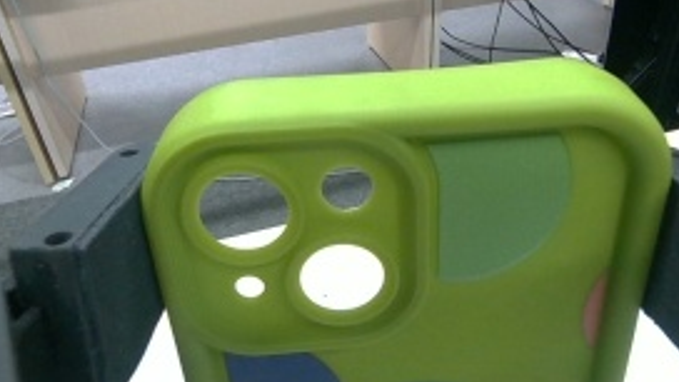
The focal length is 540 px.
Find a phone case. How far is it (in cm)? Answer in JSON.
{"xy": [425, 305], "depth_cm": 7.8}
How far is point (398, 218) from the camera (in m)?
0.07
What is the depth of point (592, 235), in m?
0.08
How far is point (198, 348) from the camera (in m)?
0.08
